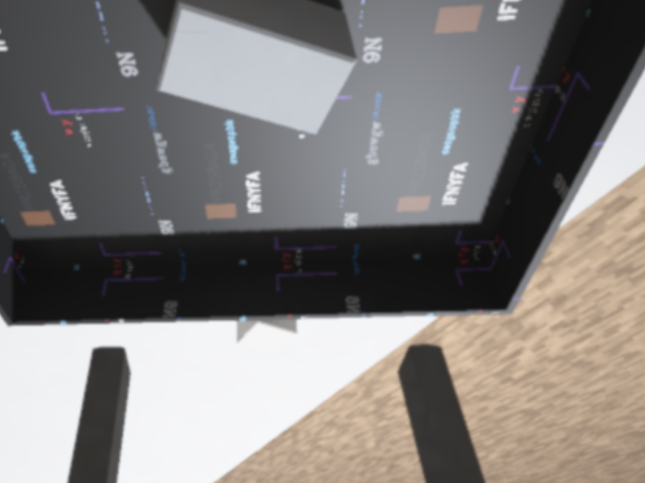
From the camera's viewpoint, is pixel x=66, y=447 closer in than the cube @ x=266, y=333? Yes or no? No
From the camera's viewpoint, is the block @ x=255, y=49 closer in than pixel x=127, y=225? Yes or no? Yes
From the camera's viewpoint, is pixel x=79, y=209 closer in than pixel x=573, y=79? Yes or no? No
How much distance separates the camera from pixel x=240, y=279? 0.310 m
Range to pixel x=393, y=242? 0.317 m
How far from the cube @ x=266, y=333 is the block @ x=255, y=49? 0.194 m
Please determine how far apart pixel x=386, y=215 and pixel x=573, y=79 are. 0.104 m
Find the distance between pixel x=79, y=209 and pixel x=240, y=279. 0.097 m
